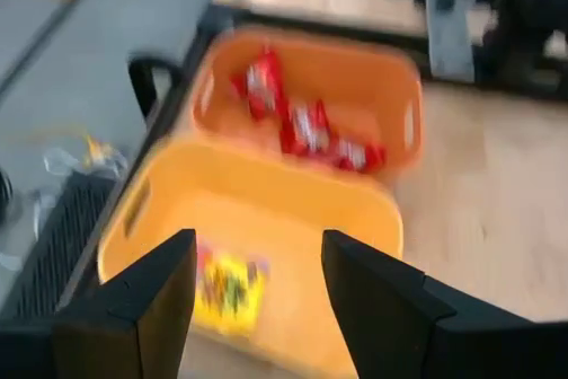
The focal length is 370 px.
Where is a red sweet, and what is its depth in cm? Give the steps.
Location: (257, 84)
Endpoints: (251, 64), (278, 109)
Apparent span = √((278 - 251)² + (109 - 64)²) = 52 px
True span ≈ 5.6 cm
Depth = focal length · true span / apparent span = 370 · 5.6 / 52 = 39.8 cm
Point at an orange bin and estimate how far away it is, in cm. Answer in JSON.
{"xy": [259, 205], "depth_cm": 35.0}
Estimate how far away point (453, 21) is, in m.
0.475
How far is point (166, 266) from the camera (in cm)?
7.8
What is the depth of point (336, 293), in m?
0.102
